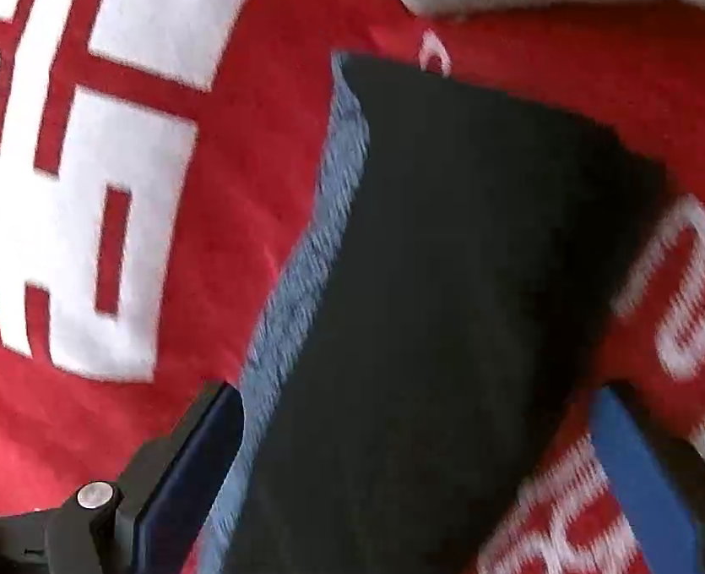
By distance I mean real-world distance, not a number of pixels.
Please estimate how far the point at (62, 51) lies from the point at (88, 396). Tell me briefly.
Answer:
About 0.204 metres apart.
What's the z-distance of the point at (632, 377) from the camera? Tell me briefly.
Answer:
0.108 metres, roughly.
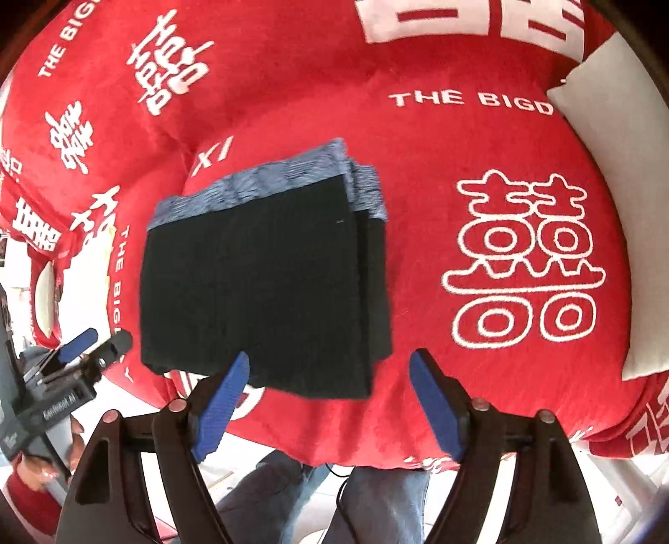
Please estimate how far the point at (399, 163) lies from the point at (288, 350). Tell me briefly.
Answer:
About 0.210 metres apart.
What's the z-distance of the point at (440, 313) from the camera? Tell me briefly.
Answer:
0.208 metres, roughly.
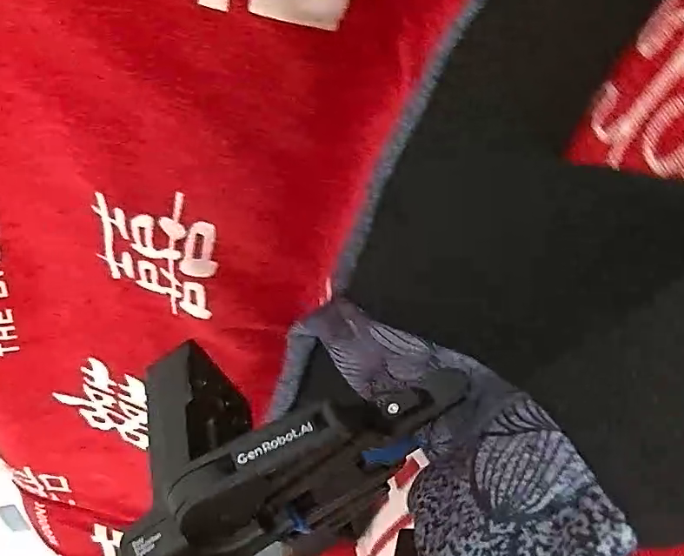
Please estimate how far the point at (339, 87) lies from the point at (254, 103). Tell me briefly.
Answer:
About 0.069 metres apart.
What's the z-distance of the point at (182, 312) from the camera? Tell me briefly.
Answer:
0.611 metres, roughly.
